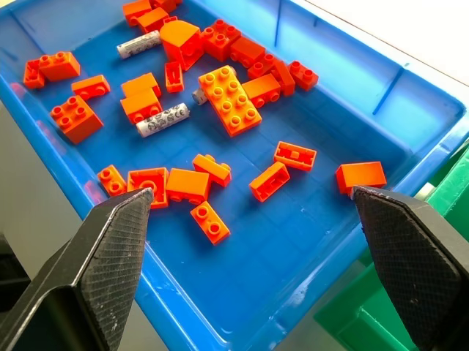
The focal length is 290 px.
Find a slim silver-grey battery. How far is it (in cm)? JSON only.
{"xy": [176, 113], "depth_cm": 24.6}
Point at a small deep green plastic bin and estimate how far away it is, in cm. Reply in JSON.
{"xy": [360, 317], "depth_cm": 14.9}
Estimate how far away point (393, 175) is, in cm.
21.2
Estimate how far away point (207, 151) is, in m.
0.24
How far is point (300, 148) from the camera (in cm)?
21.9
